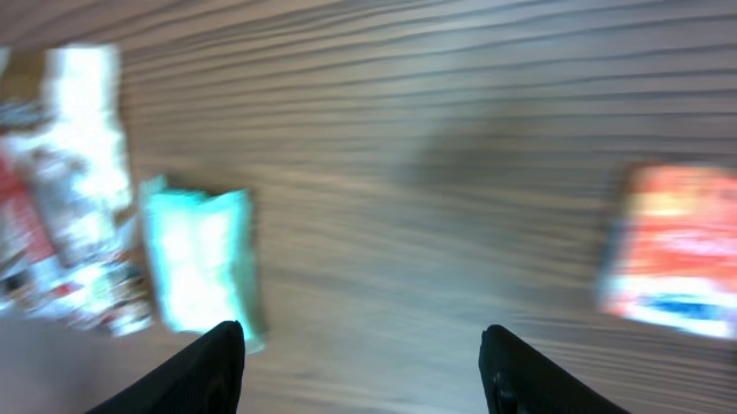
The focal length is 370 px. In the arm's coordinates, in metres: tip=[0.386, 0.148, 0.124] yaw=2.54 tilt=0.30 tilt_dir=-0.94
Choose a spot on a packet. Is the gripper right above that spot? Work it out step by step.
Packet: at (70, 274)
Spot straight below the gripper: (430, 194)
Offset right in the picture ≈ -0.276 m
Offset up in the picture ≈ -0.083 m
Picture right, in the arm's axes = (cos(yaw), sin(yaw)) = (cos(2.54), sin(2.54)) = (-0.824, 0.566)
Picture up, in the arm's axes = (-sin(yaw), cos(yaw)) = (-0.566, -0.824)
Move = offset right * picture right + offset up * picture up = -0.276 * (-0.824, 0.566) + (-0.083) * (-0.566, -0.824) = (0.274, -0.088) m
New position = tip + move = (0.386, 0.148) + (0.274, -0.088) = (0.660, 0.060) m
Length of the move = sqrt(0.274^2 + (-0.088)^2) = 0.288 m
Lined up (within 0.02 m)? 0.288 >= 0.02, so no
